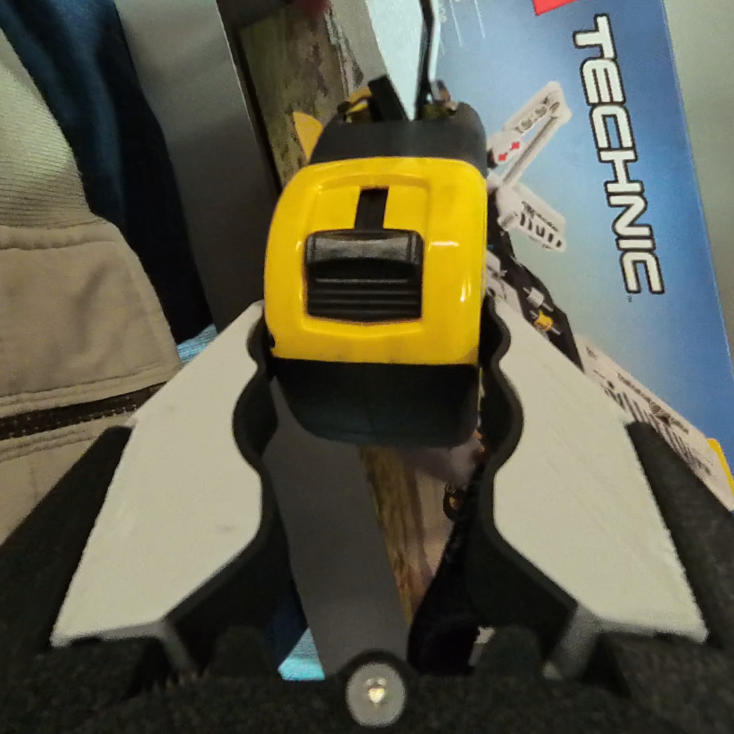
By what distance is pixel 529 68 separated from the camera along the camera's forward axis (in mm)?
169

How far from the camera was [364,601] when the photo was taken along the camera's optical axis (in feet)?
1.119

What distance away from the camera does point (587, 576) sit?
6.6 cm

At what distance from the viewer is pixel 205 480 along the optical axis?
81 mm

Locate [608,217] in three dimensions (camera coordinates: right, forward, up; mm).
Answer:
(81, 172, 50)

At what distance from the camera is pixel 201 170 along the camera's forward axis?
31.4 centimetres

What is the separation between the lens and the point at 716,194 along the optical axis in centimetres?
23.7

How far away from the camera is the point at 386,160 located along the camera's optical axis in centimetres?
12.0

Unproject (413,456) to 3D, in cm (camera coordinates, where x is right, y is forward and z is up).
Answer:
(2.0, 20.9, -3.5)

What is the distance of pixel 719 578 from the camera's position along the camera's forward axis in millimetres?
65

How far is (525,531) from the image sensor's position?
0.236 ft

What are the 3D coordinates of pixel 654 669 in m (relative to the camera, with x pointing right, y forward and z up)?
(0.032, 0.057, -0.033)
